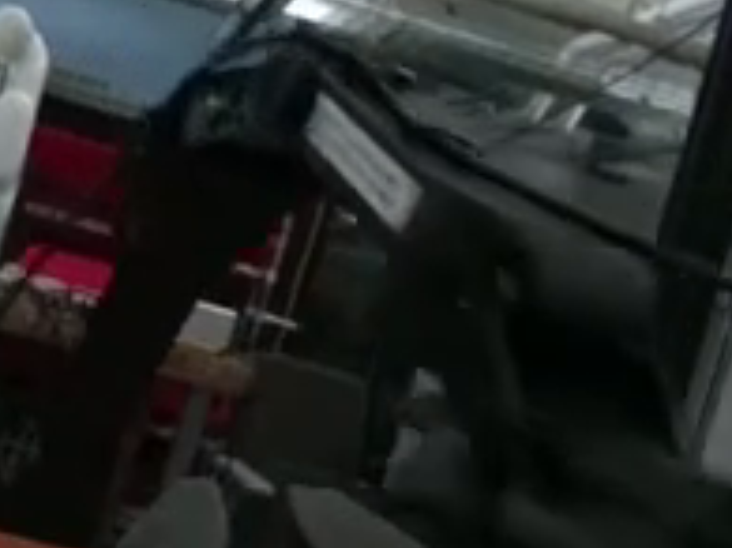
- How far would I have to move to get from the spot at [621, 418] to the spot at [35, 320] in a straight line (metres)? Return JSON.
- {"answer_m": 2.37}
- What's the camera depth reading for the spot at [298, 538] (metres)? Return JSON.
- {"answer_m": 0.09}
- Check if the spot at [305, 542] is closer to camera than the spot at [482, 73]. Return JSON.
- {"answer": true}
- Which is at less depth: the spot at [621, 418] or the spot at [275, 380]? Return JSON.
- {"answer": "spot at [621, 418]"}
